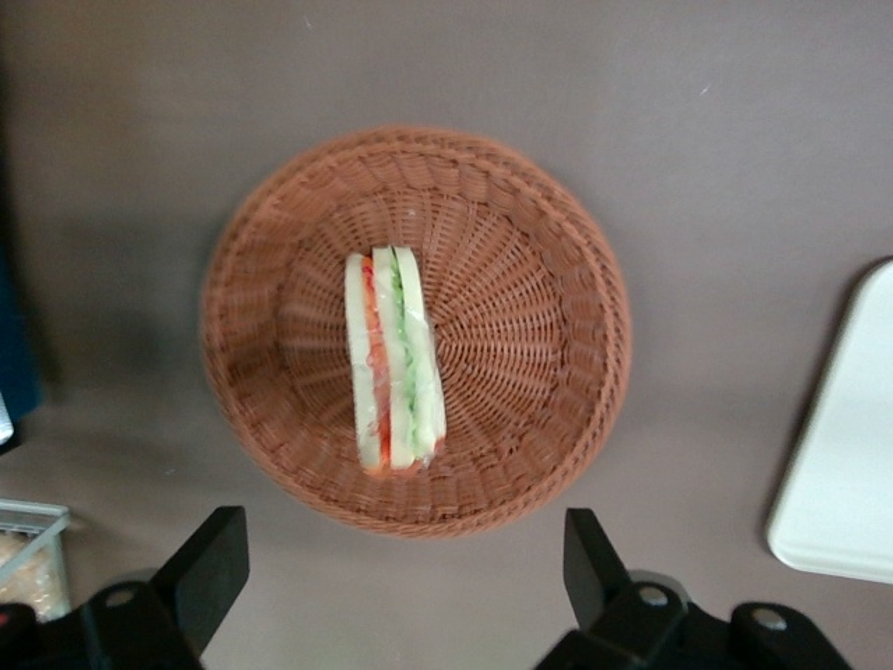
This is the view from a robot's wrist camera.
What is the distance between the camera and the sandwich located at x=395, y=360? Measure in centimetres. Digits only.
33.4
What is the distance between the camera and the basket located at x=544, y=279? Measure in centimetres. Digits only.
39.1
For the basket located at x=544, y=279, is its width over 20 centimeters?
Yes
